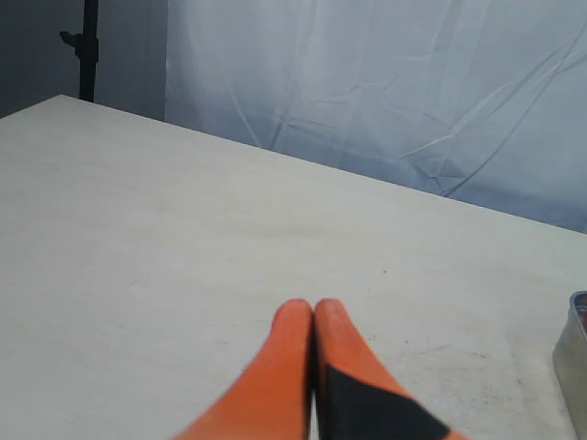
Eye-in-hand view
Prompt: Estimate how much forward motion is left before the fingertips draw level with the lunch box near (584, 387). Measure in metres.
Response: That'd be 0.182 m.

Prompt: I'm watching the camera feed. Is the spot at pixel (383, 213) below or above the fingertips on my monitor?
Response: In the 2D image, the spot at pixel (383, 213) is above the fingertips.

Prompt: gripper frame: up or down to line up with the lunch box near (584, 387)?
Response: It's down.

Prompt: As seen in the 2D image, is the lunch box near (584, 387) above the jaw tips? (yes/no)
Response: No.

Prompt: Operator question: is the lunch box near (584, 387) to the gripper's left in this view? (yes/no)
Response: no

